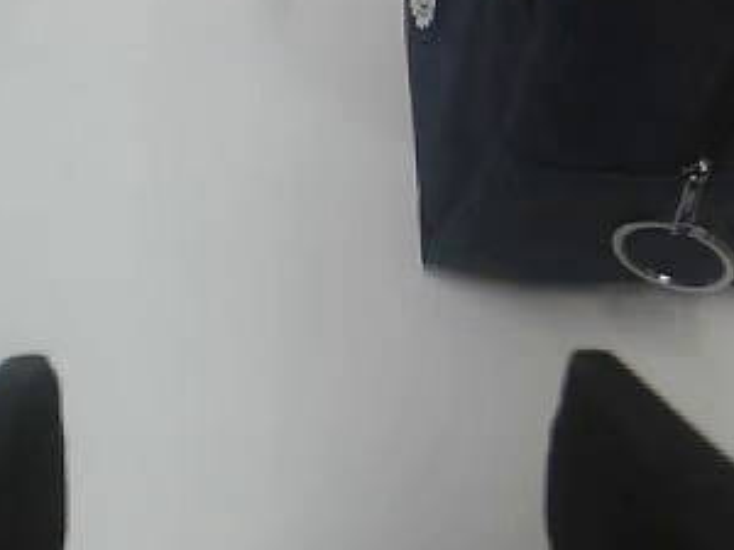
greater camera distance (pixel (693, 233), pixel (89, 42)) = pixel (89, 42)
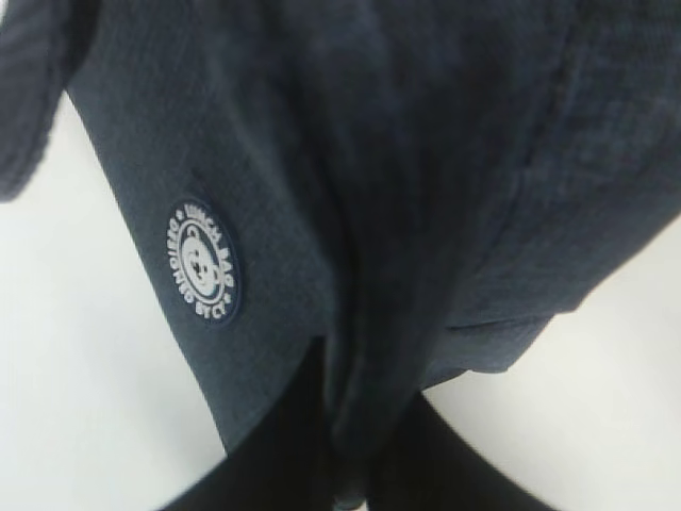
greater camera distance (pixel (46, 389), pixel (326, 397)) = pixel (46, 389)
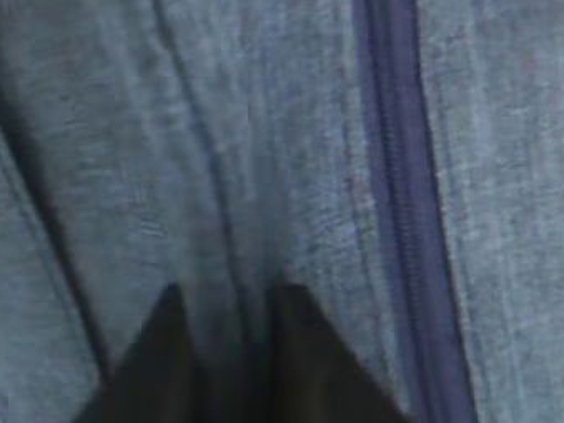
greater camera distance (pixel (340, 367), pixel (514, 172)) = pixel (514, 172)
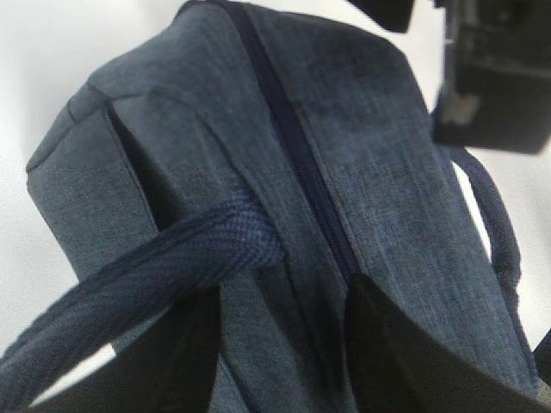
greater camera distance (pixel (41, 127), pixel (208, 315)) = pixel (41, 127)
